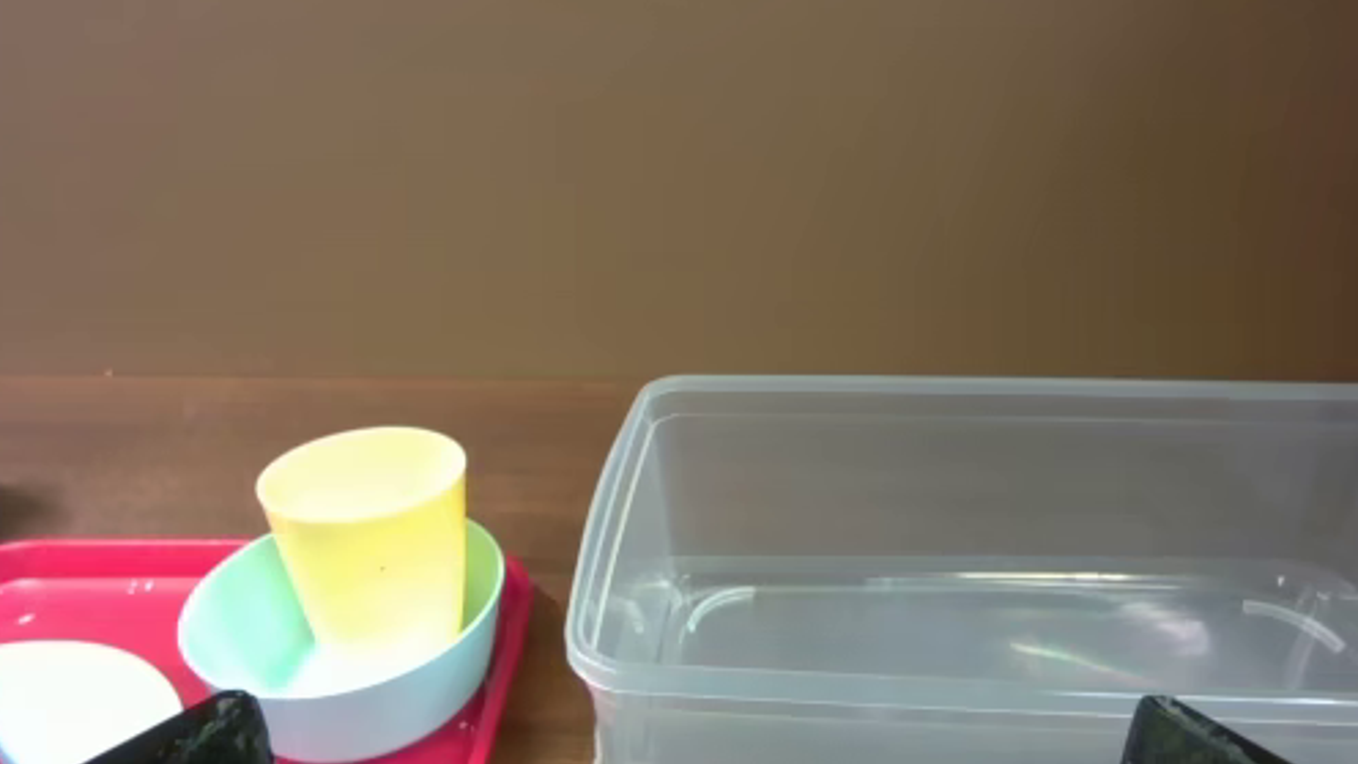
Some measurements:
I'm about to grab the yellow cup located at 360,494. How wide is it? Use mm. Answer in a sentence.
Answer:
A gripper closing on the yellow cup located at 360,494 needs an opening of about 65 millimeters.
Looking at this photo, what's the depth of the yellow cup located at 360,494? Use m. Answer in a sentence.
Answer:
From where the picture was taken, the yellow cup located at 360,494 is about 0.336 meters away.
